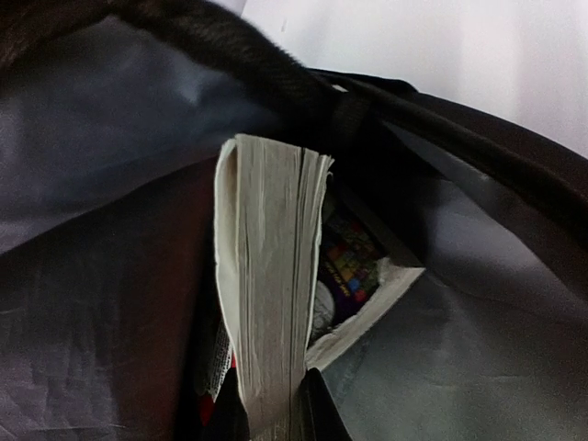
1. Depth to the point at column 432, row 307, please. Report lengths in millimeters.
159 mm
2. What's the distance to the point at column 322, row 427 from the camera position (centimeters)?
6.3 cm
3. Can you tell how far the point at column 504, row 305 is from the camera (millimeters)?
127 mm
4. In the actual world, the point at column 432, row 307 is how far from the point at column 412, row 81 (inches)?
6.4 in
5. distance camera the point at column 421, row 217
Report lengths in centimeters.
16.6 cm
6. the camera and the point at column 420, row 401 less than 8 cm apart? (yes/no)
no
